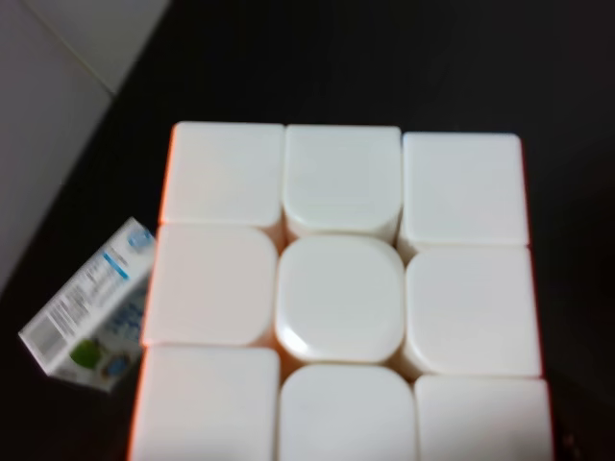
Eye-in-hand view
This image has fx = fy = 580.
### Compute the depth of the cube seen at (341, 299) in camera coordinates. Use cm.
Around 8.1 cm

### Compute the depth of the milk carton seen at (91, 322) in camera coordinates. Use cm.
Around 36.2 cm

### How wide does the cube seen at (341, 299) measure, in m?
Around 0.018 m

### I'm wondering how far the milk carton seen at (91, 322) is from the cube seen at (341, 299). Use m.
Around 0.317 m

